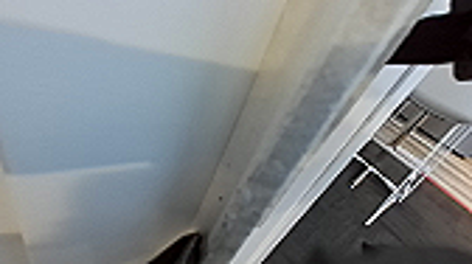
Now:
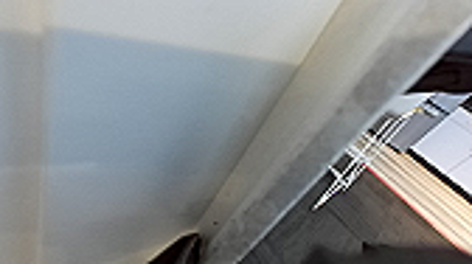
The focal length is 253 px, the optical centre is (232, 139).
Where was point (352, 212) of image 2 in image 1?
[411, 228]
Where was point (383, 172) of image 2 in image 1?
[446, 182]
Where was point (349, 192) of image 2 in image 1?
[406, 205]
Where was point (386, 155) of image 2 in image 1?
[450, 163]
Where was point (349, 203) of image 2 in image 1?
[407, 218]
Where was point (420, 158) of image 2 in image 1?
out of view
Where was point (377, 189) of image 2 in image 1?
[440, 201]
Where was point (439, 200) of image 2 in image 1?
out of view
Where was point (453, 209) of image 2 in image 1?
out of view
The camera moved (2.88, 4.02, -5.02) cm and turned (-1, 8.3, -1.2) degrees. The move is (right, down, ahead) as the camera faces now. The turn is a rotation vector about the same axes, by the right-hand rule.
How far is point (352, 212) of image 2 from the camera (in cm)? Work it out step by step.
Same point in image 1: (411, 228)
Lens distortion: small
Corrected for the turn = (411, 228) rotated by (1, -8.3, 1.2) degrees = (358, 219)
Shift in y = 219 − 212 = 7 px, too small to triangulate
Estimated depth ≈ 188.1 cm
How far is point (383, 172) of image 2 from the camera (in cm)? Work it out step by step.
Same point in image 1: (446, 182)
Lens distortion: small
Corrected for the turn = (446, 182) rotated by (1, -8.3, 1.2) degrees = (388, 177)
Shift in x = 388 − 383 = 5 px, too small to triangulate
Estimated depth ≈ 261.7 cm
